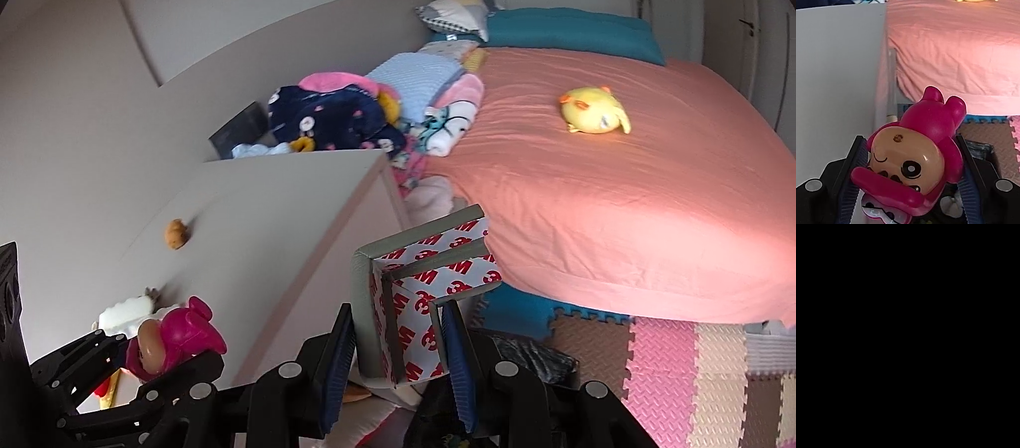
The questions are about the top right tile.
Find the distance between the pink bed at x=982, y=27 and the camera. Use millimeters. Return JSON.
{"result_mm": 787}
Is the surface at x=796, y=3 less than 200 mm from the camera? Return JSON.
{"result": false}
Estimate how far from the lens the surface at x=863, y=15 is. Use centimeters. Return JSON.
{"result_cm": 32.7}
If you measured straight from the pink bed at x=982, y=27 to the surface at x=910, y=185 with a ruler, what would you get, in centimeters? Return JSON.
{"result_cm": 83.4}
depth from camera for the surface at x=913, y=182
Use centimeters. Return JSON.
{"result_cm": 8.6}
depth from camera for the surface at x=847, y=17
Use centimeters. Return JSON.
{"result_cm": 32.2}
